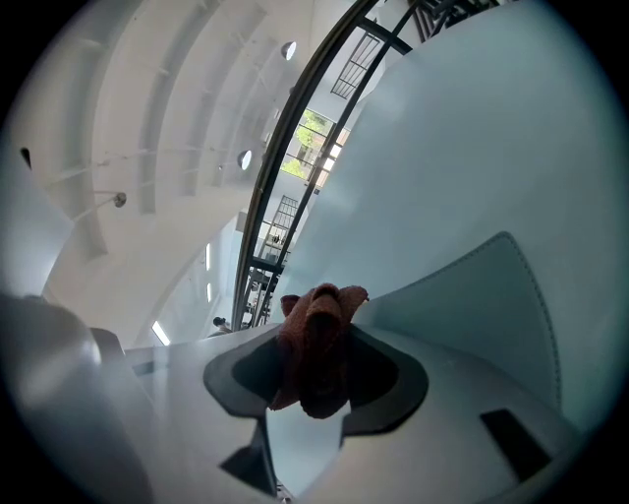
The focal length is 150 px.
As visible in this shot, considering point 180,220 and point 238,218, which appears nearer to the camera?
point 180,220

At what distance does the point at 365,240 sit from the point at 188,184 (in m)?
4.660

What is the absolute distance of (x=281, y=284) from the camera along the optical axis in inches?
27.69

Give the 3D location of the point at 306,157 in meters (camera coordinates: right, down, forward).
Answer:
(-0.458, -4.042, 5.819)

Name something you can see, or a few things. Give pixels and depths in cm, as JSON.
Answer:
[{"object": "cloth", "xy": [315, 349], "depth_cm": 7.4}]

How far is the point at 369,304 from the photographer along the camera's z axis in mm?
130

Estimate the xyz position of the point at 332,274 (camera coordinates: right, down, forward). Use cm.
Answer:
(2.7, 4.1, 24.9)

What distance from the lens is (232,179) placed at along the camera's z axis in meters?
4.653

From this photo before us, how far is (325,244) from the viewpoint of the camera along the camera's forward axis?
32.6cm

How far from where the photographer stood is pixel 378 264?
0.505 feet

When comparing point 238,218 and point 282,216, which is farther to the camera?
point 282,216

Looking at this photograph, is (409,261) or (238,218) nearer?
(409,261)

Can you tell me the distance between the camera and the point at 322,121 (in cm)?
497.6

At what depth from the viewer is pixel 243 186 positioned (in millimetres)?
5126

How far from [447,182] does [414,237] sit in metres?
0.058

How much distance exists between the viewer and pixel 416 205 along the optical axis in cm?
12.6

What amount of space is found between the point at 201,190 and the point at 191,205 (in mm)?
804

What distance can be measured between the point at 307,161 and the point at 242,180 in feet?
9.427
